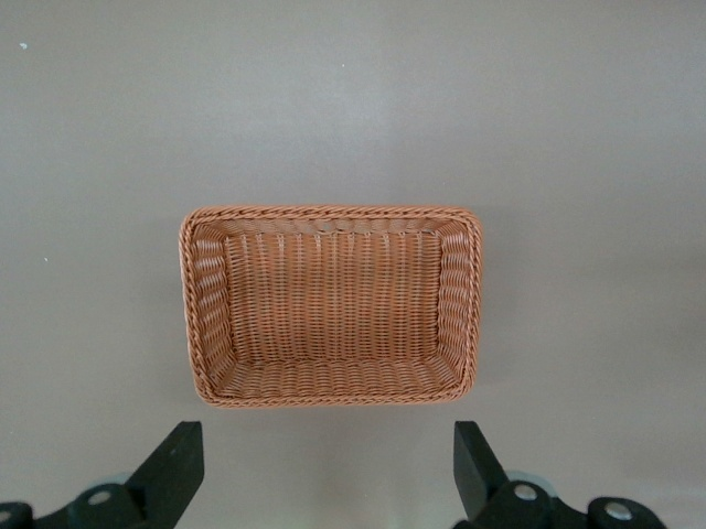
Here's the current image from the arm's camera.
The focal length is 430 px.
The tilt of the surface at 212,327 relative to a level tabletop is 66°.
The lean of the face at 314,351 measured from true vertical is 86°.
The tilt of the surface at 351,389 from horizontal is 67°.
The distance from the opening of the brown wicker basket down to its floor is 5.8 centimeters.
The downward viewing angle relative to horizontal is 78°.
